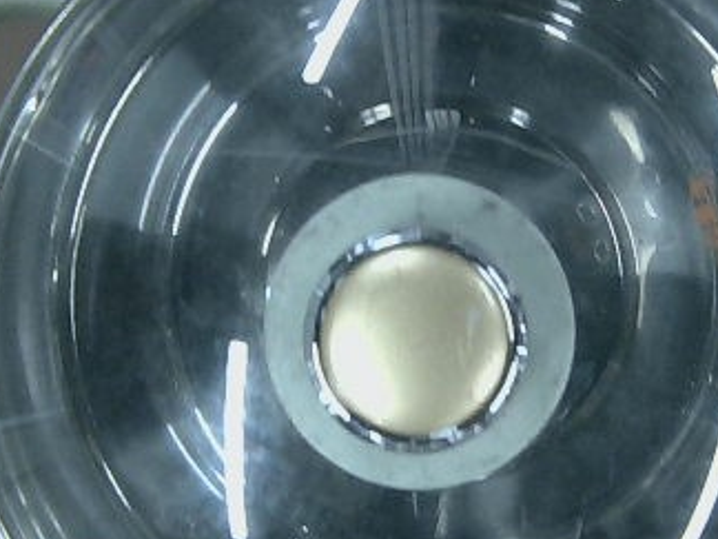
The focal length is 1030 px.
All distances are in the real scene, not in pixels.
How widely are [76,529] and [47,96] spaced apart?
0.112 m

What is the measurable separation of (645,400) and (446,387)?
13.8 centimetres

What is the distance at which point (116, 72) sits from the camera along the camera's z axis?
0.279 meters

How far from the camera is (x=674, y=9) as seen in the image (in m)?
0.266

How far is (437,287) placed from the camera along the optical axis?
0.204 meters

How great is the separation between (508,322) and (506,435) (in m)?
0.023

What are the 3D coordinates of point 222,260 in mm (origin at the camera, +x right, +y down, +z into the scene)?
(-42, -3, 329)

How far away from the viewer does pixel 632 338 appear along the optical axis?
1.068ft

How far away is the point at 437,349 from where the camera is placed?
8.02 inches

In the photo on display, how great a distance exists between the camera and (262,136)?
32.3 cm

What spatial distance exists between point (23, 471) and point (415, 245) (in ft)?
0.428

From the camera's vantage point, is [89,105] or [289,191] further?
[289,191]

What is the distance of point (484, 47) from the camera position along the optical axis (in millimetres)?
307

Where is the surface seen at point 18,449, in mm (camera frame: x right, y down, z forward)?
(-87, 46, 276)

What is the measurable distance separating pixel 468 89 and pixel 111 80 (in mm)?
106

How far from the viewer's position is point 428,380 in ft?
0.668

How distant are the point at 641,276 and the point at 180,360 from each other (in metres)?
0.146

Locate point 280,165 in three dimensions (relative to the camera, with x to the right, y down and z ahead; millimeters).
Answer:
(-25, -33, 332)

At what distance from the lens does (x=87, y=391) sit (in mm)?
292
